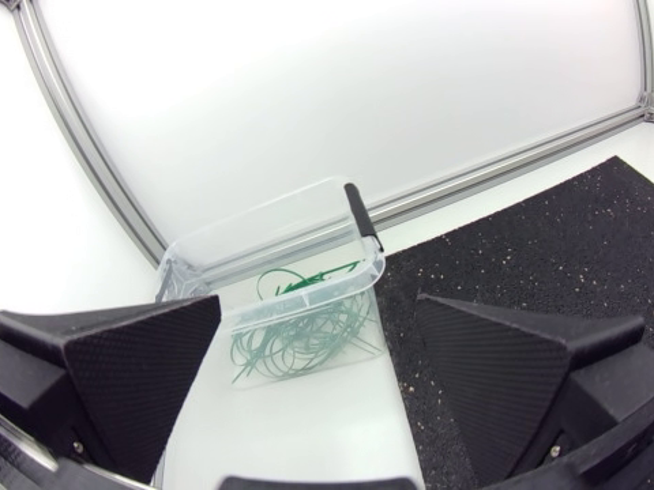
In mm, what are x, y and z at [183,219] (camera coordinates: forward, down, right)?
(554, -46, -279)

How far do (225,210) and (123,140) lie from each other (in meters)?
0.24

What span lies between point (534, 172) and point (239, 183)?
0.58m

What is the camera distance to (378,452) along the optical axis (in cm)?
28.0

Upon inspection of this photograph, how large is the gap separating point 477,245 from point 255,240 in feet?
1.33

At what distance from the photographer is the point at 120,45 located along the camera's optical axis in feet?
1.11

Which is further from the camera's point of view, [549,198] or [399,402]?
[549,198]

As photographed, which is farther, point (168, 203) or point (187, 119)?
point (168, 203)

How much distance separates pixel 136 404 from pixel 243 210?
0.53m

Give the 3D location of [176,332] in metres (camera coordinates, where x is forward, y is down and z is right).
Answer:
(0.066, 0.022, -0.036)

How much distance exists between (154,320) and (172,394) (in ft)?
0.07

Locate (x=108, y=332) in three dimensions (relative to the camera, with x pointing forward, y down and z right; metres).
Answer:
(0.044, 0.017, -0.039)

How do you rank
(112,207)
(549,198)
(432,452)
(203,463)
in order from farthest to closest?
(112,207) > (549,198) > (203,463) > (432,452)

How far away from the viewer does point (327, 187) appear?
550 millimetres

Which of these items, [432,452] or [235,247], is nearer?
[432,452]

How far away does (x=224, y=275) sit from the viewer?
1.923ft

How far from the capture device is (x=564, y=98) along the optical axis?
18.43 inches

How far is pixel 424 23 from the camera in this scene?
38.3 centimetres

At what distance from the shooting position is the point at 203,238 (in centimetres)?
58.4

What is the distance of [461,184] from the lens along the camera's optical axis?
0.52 metres

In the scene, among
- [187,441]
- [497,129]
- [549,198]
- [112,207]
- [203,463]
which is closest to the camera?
[203,463]

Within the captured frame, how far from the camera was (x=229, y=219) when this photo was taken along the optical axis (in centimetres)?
56.3

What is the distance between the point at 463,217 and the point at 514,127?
0.757ft
